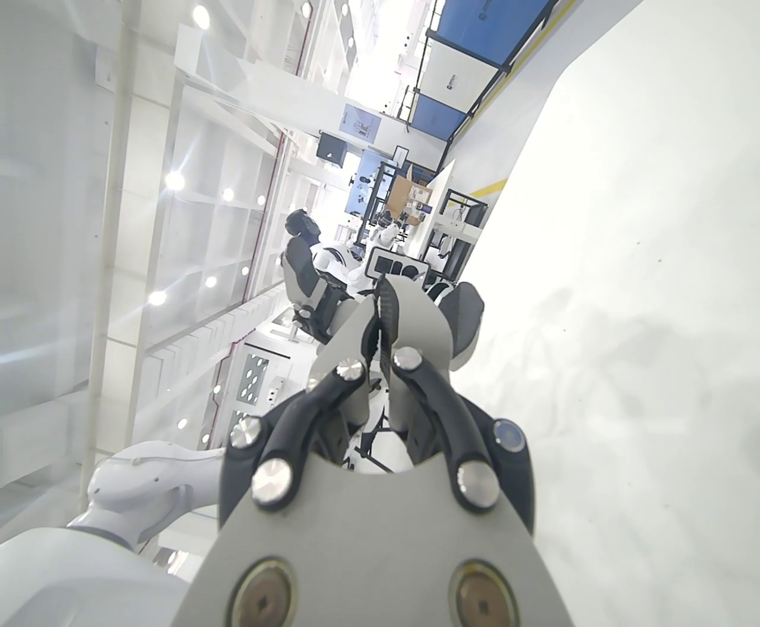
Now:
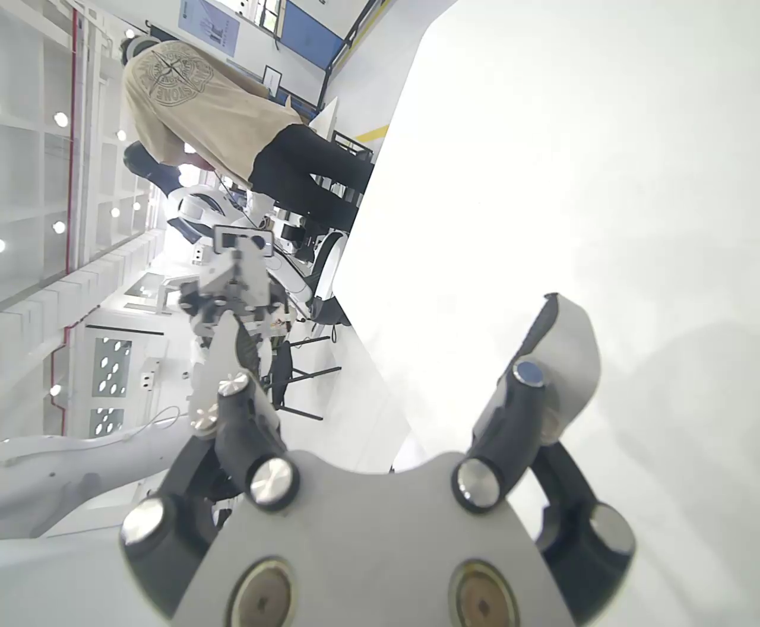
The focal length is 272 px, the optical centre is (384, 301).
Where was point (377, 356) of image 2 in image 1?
hidden
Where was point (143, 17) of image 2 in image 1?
[318, 128]
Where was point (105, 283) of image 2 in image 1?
[262, 312]
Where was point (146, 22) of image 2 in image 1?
[319, 131]
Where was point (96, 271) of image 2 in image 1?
[258, 303]
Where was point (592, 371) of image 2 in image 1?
moved
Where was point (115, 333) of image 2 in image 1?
[260, 352]
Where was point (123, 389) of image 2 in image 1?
[256, 399]
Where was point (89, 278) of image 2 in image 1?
[254, 307]
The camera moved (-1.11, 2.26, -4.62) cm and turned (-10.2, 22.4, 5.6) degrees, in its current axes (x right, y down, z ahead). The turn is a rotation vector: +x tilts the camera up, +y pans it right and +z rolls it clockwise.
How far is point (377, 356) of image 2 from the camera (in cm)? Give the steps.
In image 1: hidden, so can't triangulate
Depth by eye ~ 43.5 cm
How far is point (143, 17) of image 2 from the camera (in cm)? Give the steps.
In image 1: (318, 128)
Lens distortion: too large to triangulate
Depth by eye ~ 300.6 cm
